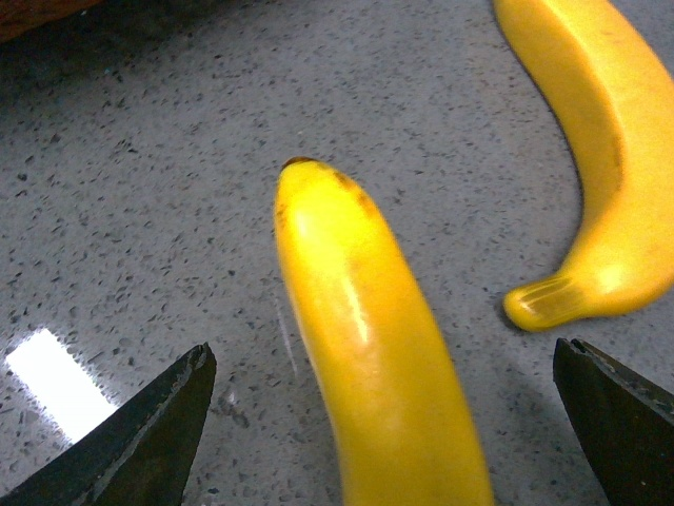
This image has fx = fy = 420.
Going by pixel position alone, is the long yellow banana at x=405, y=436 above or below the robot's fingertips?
below

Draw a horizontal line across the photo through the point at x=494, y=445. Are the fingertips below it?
no

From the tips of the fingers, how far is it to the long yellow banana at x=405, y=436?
0.021 meters

